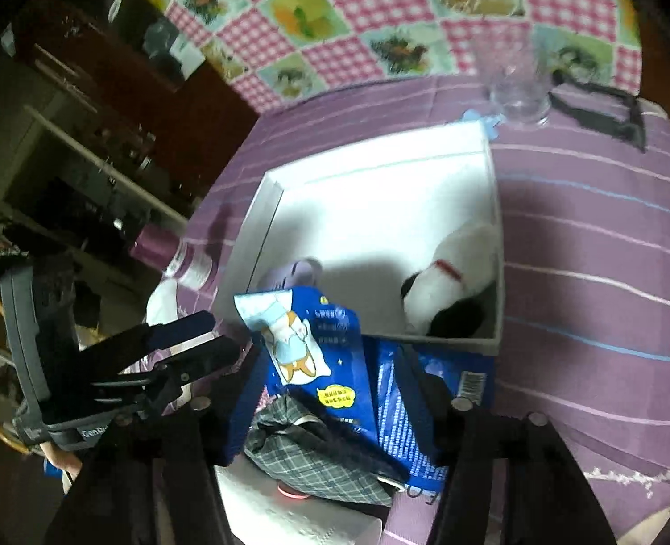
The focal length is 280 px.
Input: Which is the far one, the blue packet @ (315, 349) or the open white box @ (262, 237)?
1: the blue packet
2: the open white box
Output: 2
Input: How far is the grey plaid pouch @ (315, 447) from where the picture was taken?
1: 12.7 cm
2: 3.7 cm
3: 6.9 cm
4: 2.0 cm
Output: 1
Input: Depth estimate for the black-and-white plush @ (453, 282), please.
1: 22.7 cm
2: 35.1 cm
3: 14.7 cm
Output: 3
